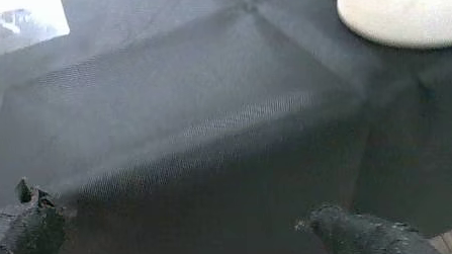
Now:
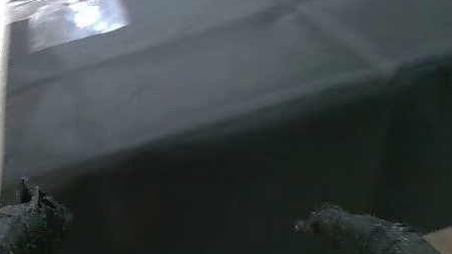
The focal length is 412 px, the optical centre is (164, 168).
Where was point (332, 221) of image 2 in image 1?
on the gripper
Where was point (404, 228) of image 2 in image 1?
on the gripper
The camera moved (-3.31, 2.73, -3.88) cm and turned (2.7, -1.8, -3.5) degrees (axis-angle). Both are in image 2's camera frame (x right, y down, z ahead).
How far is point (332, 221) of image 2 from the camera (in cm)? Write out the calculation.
In image 1: it moves with the camera, so can't triangulate
Depth by eye ≈ 9.7 cm
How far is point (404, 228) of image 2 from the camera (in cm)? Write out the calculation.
In image 1: it moves with the camera, so can't triangulate
Depth by eye ≈ 7.7 cm
